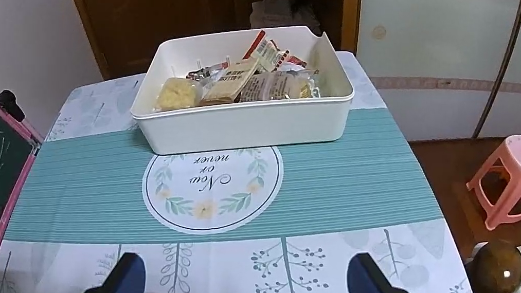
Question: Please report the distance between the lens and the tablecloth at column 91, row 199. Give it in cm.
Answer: approximately 43.2 centimeters

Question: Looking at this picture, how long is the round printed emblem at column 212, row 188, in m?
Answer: approximately 0.190 meters

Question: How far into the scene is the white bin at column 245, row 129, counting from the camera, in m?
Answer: approximately 0.432 meters

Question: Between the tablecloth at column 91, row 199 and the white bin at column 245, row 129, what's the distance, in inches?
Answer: approximately 9.9 inches

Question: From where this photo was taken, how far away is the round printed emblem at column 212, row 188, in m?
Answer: approximately 0.423 meters

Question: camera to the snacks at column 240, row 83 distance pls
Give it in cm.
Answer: approximately 46.1 centimeters

